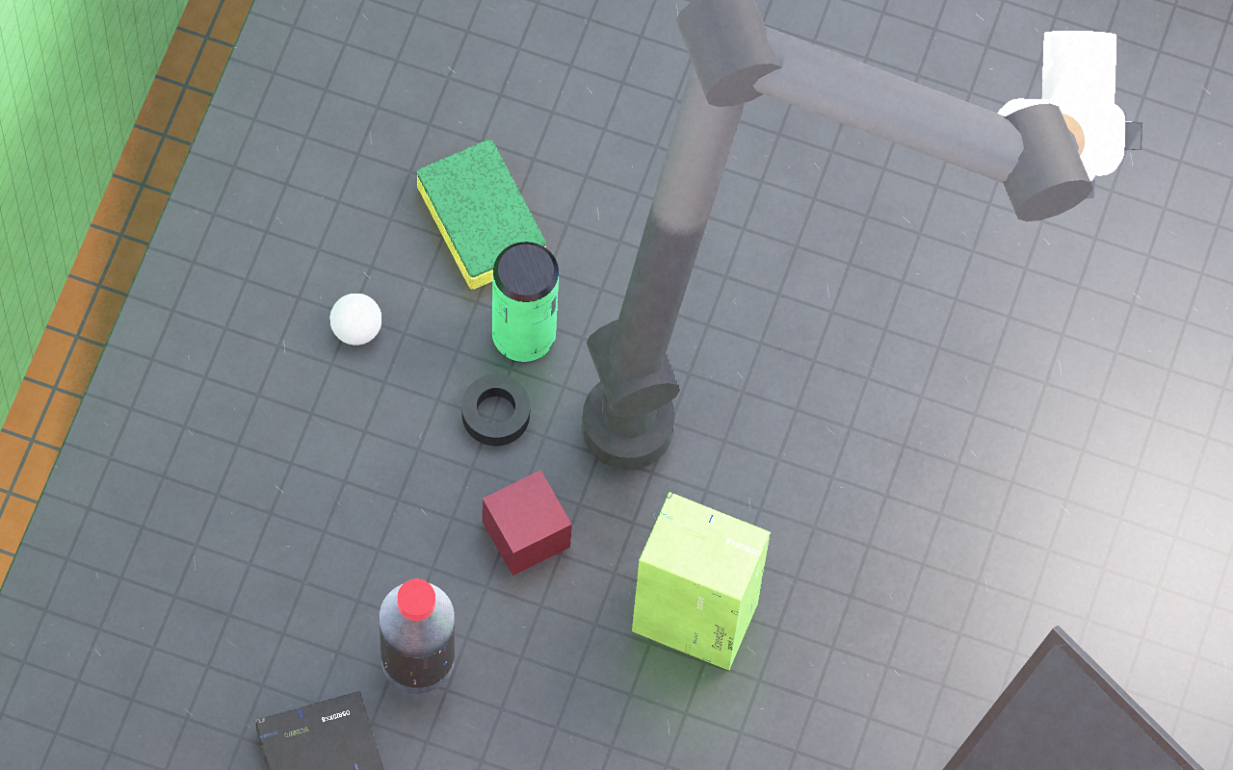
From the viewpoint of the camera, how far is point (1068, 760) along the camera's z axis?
3.64 m

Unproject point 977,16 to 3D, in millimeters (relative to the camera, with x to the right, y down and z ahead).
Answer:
(310, -317, 3997)

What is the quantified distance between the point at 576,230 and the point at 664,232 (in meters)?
0.46

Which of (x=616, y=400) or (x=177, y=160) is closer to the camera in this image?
(x=616, y=400)

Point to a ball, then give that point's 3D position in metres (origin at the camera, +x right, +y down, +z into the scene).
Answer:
(355, 319), at (-0.214, -0.054, 3.826)

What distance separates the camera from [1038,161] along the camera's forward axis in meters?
3.23

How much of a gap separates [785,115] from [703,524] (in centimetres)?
47.4

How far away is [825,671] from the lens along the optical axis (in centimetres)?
376.6

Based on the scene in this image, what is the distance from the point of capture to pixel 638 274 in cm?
354.0

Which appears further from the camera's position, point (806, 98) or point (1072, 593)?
point (1072, 593)

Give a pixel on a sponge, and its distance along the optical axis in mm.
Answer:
(477, 209), 3879 mm

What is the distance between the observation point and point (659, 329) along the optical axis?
360.3 cm

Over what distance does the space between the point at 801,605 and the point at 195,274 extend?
58.0cm

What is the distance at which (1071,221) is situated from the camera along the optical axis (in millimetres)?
3926

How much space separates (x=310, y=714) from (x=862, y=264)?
61.2 centimetres

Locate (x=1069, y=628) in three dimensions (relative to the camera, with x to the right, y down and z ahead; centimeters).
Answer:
(36.9, 19.9, 378.6)

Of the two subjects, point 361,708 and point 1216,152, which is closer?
point 361,708

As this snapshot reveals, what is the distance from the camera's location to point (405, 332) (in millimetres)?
3868

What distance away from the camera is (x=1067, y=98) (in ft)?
11.58
